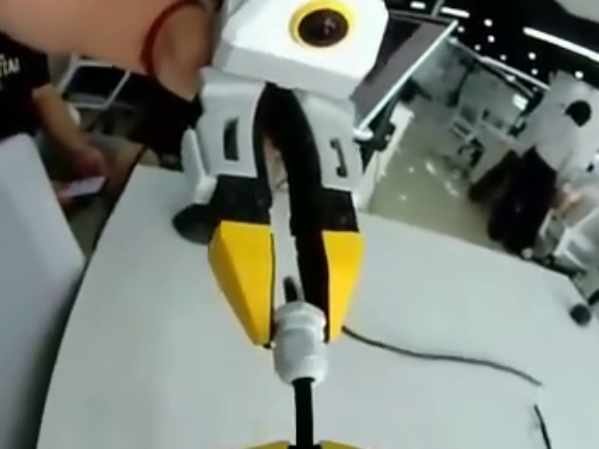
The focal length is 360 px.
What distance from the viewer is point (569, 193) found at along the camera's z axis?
229.8 cm

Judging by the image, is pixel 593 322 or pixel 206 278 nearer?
pixel 206 278

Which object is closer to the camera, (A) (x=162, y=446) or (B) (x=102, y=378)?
(A) (x=162, y=446)

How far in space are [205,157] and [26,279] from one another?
0.25 m

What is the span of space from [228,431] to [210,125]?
9.69 inches

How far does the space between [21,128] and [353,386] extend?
0.98 meters

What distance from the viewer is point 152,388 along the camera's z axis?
0.27 m

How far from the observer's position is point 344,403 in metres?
0.33

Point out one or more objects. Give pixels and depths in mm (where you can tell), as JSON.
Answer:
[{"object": "cable", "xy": [305, 417]}, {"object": "gland", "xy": [295, 332], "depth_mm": 127}]

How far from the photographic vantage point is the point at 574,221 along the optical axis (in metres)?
2.10

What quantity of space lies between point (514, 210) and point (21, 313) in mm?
3459

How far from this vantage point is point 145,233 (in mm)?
425

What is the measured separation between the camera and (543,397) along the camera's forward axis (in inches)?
16.97

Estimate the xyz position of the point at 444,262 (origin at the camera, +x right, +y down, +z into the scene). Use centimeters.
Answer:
(27.3, 6.6, 63.7)

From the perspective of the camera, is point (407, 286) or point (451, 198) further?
point (451, 198)

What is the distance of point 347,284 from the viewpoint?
148 mm

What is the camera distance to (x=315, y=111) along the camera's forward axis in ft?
0.59

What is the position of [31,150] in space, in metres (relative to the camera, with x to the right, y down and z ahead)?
(-0.248, -0.078, 0.266)
